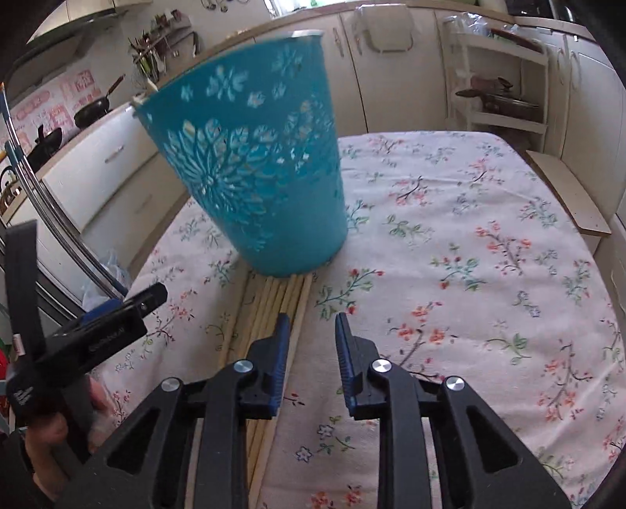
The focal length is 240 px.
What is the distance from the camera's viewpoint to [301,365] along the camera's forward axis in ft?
0.462

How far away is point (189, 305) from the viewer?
0.195 m

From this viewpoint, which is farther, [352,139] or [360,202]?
[352,139]

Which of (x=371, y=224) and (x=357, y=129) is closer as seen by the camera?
(x=371, y=224)

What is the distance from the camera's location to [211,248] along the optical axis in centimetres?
24.2

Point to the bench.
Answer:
(569, 191)

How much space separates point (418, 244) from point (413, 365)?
9.6 cm

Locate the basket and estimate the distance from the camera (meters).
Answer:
[254,165], 0.112 meters

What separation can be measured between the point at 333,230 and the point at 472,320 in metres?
0.117

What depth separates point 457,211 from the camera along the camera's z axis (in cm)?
18.5

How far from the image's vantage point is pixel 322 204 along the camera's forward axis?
153 mm

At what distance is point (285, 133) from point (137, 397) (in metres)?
0.229

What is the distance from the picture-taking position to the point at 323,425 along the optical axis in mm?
112

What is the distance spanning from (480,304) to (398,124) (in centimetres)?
100.2

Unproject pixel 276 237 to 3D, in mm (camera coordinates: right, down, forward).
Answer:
(-24, -16, 155)

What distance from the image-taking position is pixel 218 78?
0.238 ft

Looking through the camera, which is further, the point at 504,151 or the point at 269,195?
the point at 504,151

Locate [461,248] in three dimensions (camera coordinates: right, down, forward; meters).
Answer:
(0.116, -0.011, 0.161)

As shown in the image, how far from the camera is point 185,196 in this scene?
4.409ft
